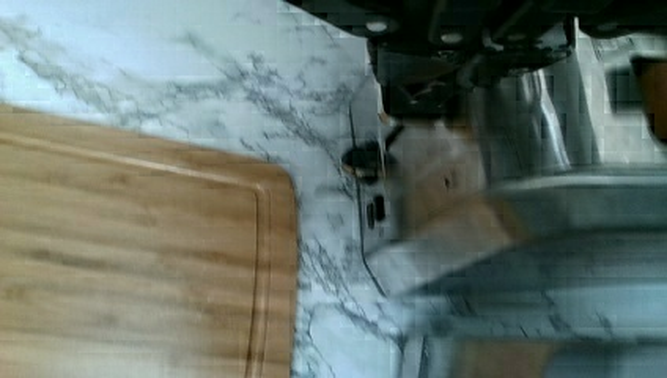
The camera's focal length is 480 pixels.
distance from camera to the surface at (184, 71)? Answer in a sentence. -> Its depth is about 35.1 centimetres.
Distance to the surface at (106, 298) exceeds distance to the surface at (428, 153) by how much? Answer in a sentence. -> I'd say 4.8 centimetres.
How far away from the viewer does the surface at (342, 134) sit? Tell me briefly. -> 36.8 centimetres or so.
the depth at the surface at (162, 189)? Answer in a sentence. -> The surface at (162, 189) sits about 30.1 centimetres away.
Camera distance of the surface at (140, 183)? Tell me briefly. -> Somewhere near 29.9 centimetres.
